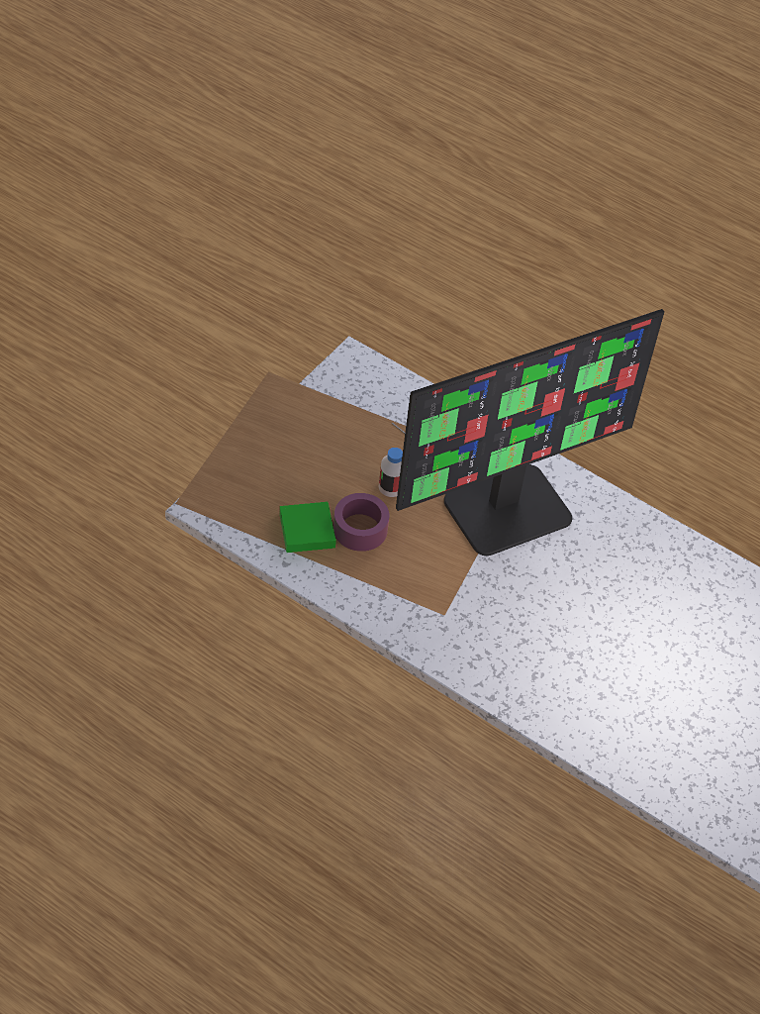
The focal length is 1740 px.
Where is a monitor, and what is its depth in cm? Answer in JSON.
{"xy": [521, 431], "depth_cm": 325.7}
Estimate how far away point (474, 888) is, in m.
3.954
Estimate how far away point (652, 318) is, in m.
3.185
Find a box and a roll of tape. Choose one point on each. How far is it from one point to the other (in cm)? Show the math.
Box: at (307, 527), depth ≈ 336.2 cm
Roll of tape: at (363, 508), depth ≈ 340.9 cm
Offset across the image ≈ 11.4 cm
Depth offset = 340.9 - 336.2 = 4.7 cm
Total distance = sqrt(offset across the image^2 + depth offset^2) = sqrt(11.4^2 + 4.7^2) = 12.3 cm
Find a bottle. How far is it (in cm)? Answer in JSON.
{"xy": [390, 472], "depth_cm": 340.1}
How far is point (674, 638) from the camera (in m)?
3.292
